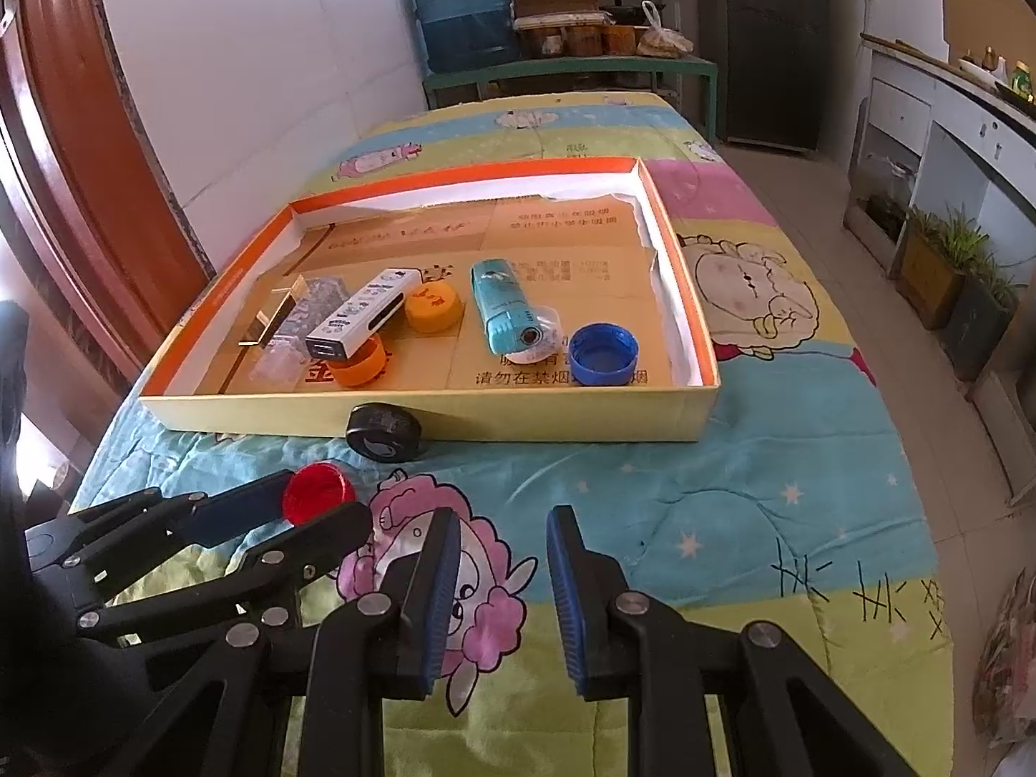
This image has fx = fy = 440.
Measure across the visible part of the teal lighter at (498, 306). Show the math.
Physical span ≈ 2.2 cm
Opposite edges: (479, 312), (525, 298)
Span in pixels = sqrt((525 - 479)^2 + (312 - 298)^2) = 48 px
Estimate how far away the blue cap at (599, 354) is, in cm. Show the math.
Physical span ≈ 3.1 cm
Opposite edges: (568, 354), (637, 354)
Span in pixels = 637 - 568 = 69 px
Distance = focal length * physical span / span in pixels = 440 * 3.1 / 69 = 19.8 cm
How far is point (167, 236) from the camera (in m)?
0.288
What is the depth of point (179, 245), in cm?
30.5
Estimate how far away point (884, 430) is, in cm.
15.0
